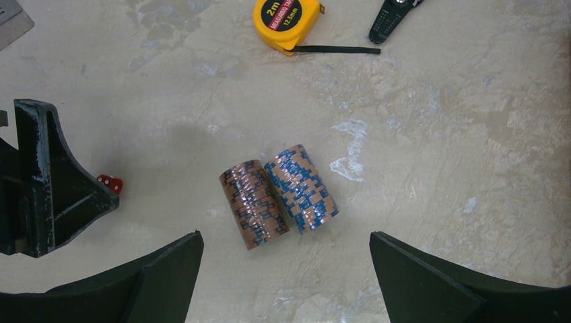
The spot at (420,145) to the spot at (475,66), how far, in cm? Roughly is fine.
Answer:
The distance is about 9 centimetres.
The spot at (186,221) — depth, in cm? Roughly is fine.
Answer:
The camera is 28 centimetres from the spot at (186,221).
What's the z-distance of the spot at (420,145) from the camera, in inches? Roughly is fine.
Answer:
11 inches, roughly.
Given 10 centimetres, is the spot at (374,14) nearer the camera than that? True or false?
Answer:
False.
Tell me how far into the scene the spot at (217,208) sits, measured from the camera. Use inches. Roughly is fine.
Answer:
The depth is 11 inches.
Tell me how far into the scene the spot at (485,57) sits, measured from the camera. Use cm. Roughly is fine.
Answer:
The depth is 28 centimetres.
